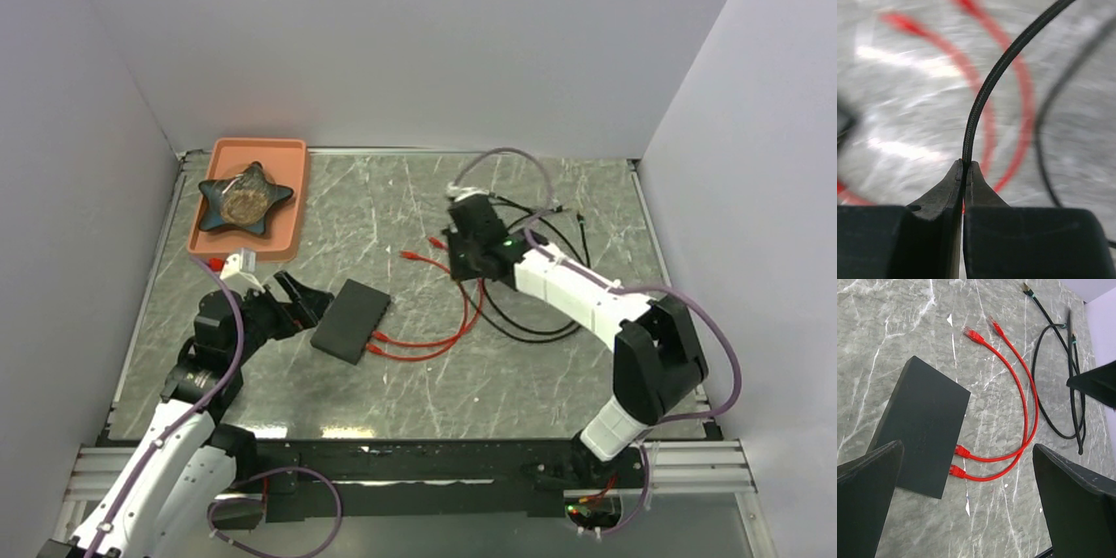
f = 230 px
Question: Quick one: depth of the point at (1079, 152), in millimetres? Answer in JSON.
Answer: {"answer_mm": 251}

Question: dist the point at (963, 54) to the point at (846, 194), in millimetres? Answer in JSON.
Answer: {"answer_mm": 224}

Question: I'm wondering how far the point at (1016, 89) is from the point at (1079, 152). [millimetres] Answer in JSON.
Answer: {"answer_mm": 97}

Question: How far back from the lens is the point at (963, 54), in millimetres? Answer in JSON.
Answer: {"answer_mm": 242}

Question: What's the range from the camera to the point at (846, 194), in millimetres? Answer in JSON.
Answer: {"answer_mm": 287}

